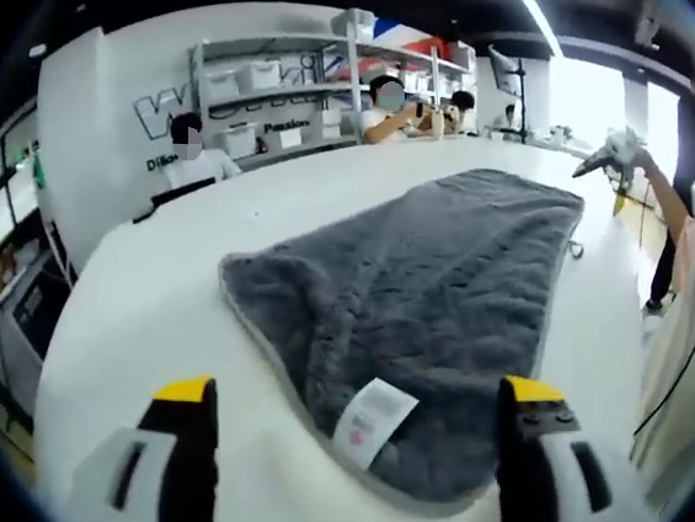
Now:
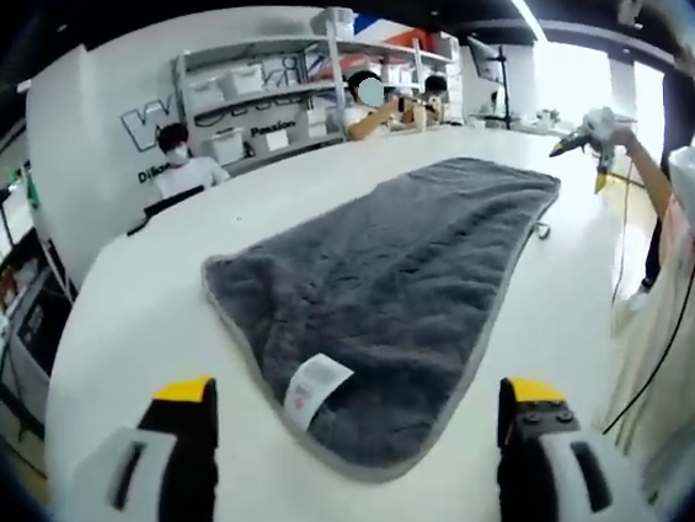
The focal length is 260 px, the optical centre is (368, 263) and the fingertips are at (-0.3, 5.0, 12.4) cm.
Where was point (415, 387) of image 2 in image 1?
[483, 414]
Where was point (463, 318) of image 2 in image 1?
[519, 339]
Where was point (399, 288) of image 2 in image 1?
[449, 303]
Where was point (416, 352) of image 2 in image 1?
[478, 376]
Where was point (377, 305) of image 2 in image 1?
[429, 322]
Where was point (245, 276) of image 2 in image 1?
[268, 278]
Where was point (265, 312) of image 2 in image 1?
[297, 322]
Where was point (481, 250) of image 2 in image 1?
[525, 267]
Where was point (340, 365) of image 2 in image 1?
[401, 392]
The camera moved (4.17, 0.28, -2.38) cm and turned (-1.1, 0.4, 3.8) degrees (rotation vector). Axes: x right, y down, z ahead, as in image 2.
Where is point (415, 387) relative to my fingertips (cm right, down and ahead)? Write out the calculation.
Same point in image 1: (483, 414)
Lens distortion: too large to triangulate
Depth ≈ 15.1 cm
Right of the camera ≈ 3.0 cm
Down from the camera ≈ 7.9 cm
Offset = (right, down, depth) − fingertips = (3.0, 7.9, 15.1) − (-0.3, 5.0, 12.4) = (3.3, 2.9, 2.7) cm
If I closed now, would that point be between the fingertips? no
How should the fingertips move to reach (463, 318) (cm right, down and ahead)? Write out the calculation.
Same point in image 1: (519, 339)
Lens distortion: too large to triangulate
Depth ≈ 19.7 cm
Right of the camera ≈ 7.6 cm
Down from the camera ≈ 4.4 cm
Offset = (right, down, depth) − fingertips = (7.6, 4.4, 19.7) − (-0.3, 5.0, 12.4) = (7.9, -0.6, 7.3) cm
If I closed now, would that point be between the fingertips? no
